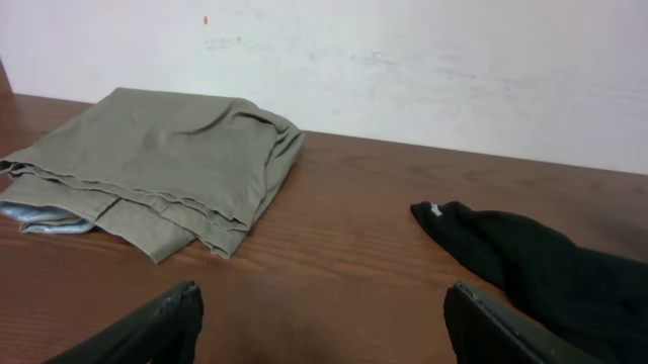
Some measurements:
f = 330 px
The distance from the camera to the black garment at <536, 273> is 13.2 inches.
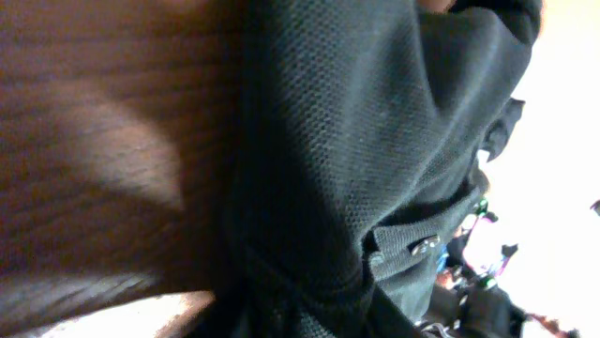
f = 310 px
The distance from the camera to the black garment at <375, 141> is 3.0 inches.
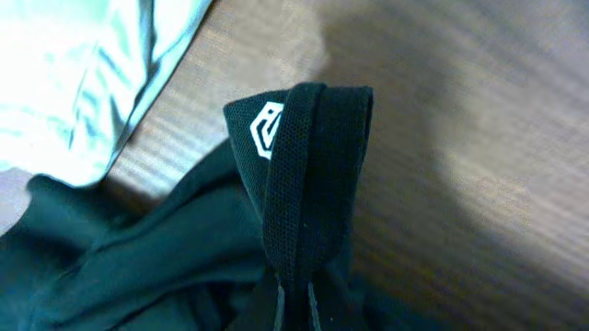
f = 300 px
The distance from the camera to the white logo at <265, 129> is 3.7 inches.
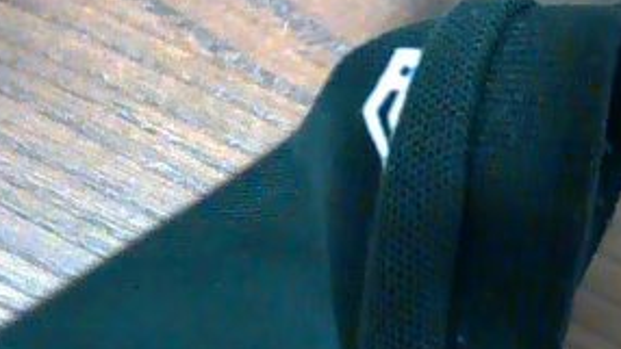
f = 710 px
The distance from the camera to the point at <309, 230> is 5.1 inches.
